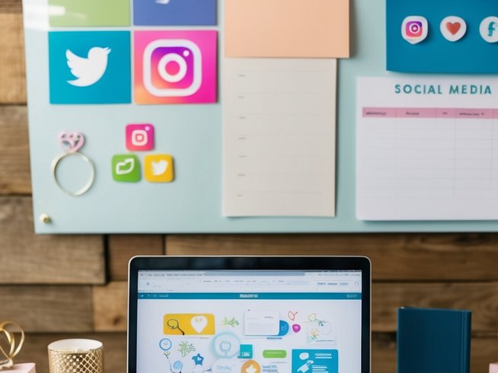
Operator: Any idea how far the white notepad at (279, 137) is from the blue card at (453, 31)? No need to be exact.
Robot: 1 foot
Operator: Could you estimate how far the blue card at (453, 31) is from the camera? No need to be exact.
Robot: 6 feet
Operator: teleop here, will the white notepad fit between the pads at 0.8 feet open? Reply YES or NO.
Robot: YES
